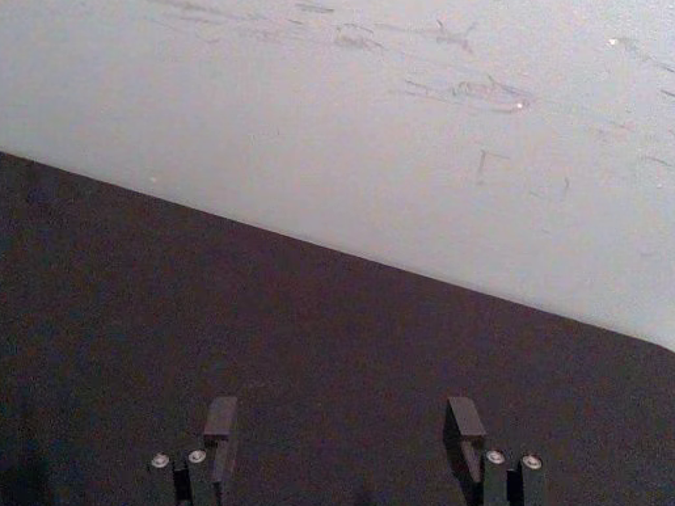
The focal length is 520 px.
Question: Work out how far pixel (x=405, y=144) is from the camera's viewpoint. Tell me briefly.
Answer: Depth: 373 mm.

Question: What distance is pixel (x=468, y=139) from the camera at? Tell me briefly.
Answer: 362 mm from the camera.

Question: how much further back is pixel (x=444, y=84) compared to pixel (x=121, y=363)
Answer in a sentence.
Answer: It's 50 mm deeper.

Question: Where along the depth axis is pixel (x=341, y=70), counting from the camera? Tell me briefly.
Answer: Maybe 351 mm.

